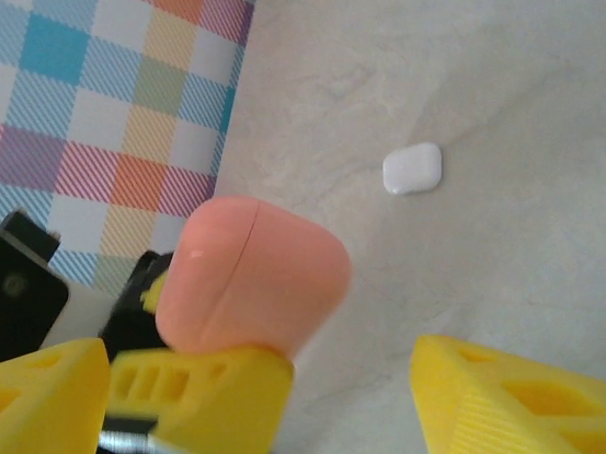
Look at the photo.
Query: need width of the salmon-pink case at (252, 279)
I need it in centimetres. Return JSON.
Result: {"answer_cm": 4.1}
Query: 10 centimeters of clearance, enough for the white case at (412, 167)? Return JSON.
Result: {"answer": true}
